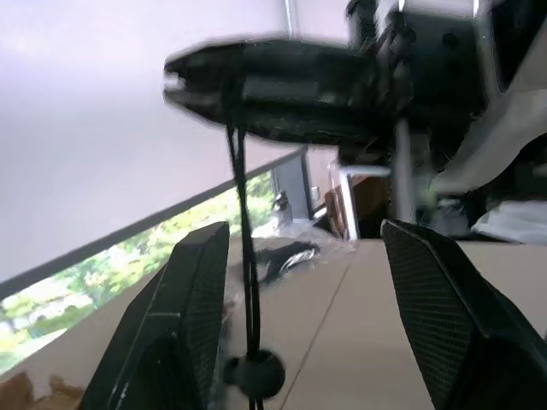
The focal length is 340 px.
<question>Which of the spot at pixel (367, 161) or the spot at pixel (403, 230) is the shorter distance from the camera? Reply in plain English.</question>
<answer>The spot at pixel (403, 230), by the look of it.</answer>
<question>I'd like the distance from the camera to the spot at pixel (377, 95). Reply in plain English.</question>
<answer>Its depth is about 4.3 inches.</answer>
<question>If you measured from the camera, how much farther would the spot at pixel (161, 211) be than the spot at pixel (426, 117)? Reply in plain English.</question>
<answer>Around 26.2 inches deeper.</answer>
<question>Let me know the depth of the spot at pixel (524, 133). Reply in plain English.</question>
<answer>It's 4.0 inches away.</answer>
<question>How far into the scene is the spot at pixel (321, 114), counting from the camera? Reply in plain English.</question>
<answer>4.4 inches.</answer>
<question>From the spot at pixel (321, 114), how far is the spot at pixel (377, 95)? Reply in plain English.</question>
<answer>Close to 0.7 inches.</answer>
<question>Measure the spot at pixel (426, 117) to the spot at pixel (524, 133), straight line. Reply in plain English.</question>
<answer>Best guess: 1.1 inches.</answer>
